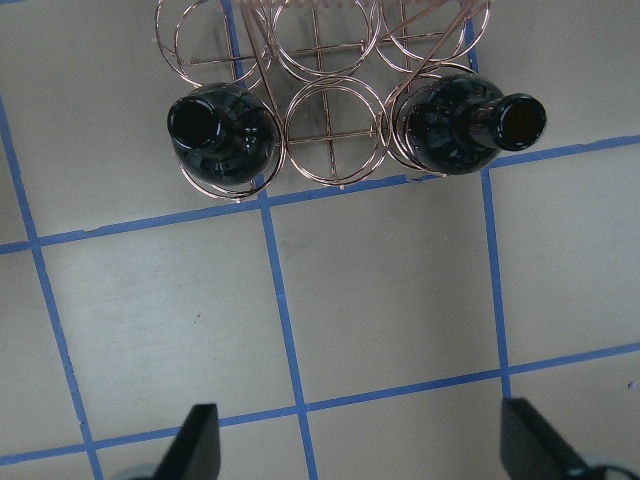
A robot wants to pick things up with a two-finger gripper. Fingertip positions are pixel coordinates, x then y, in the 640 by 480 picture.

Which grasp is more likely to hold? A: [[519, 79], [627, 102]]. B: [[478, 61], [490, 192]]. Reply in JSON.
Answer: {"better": "B", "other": "finger_hits_object"}

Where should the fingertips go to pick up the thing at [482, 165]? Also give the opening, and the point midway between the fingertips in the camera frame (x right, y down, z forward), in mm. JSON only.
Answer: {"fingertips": [[479, 180], [501, 67]], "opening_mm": 64, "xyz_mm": [95, -64, 266]}

